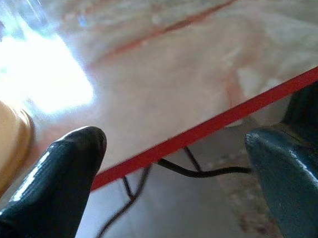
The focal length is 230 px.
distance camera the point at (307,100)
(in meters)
around 0.809 meters
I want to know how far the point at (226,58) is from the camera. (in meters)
around 0.200 meters
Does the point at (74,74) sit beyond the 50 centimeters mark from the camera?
no
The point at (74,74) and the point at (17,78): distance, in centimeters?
around 7.8 centimeters
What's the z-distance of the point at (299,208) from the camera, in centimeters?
around 6.9 centimeters
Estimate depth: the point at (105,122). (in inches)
around 7.0 inches
